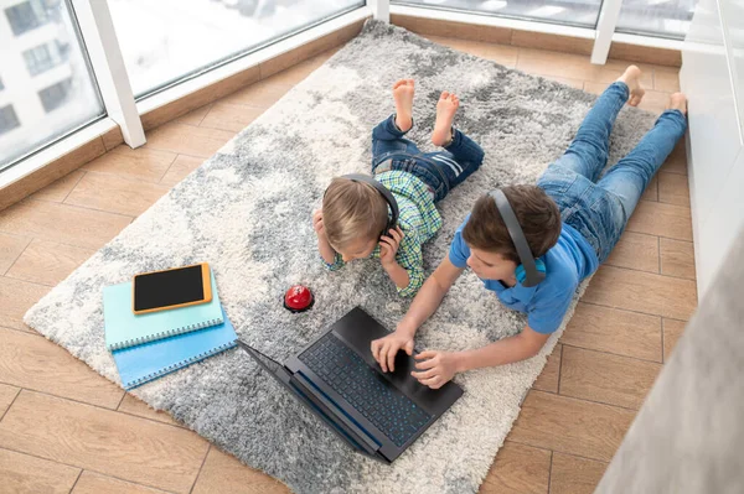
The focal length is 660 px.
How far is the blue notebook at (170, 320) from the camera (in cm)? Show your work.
Endpoints: (103, 320), (218, 293)
Actual size ≈ 27.0 cm
Size in pixels = √((218 - 103)² + (320 - 293)²) = 118 px
Depth = focal length × actual size / size in pixels = 660 × 27.0 / 118 = 151.0 cm
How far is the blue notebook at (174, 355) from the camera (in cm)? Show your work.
Endpoints: (117, 373), (235, 331)
Actual size ≈ 27.9 cm
Size in pixels = √((235 - 117)² + (373 - 331)²) = 125 px
Depth = focal length × actual size / size in pixels = 660 × 27.9 / 125 = 147.3 cm
